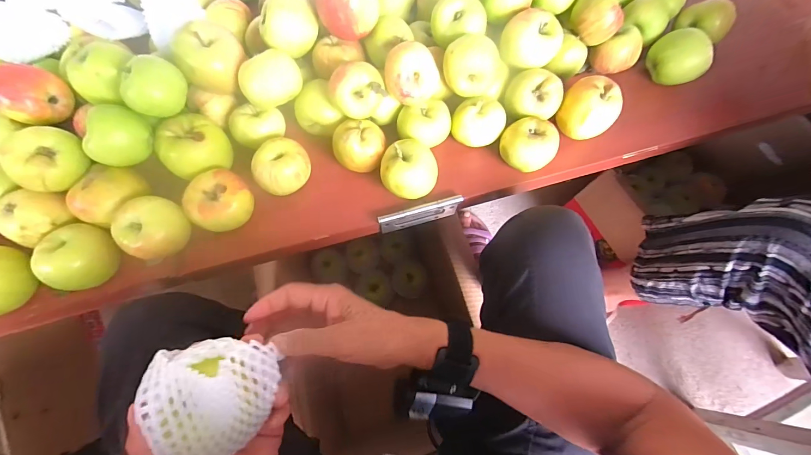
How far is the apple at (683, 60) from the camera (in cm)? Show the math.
Edge pixels: (645, 58), (713, 58)
Physical span ≈ 9.3 cm
Span in pixels = 713 - 645 = 68 px
Focal length ≈ 350 px
Depth = focal length × physical span / span in pixels = 350 × 9.3 / 68 = 47.9 cm
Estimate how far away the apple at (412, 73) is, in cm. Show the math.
Edge pixels: (410, 41), (410, 105)
Physical span ≈ 7.0 cm
Span in pixels = 105 - 41 = 64 px
Depth = focal length × physical span / span in pixels = 350 × 7.0 / 64 = 38.3 cm
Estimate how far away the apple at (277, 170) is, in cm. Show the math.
Edge pixels: (251, 166), (311, 166)
Physical span ≈ 7.1 cm
Span in pixels = 311 - 251 = 60 px
Depth = focal length × physical span / span in pixels = 350 × 7.1 / 60 = 41.4 cm
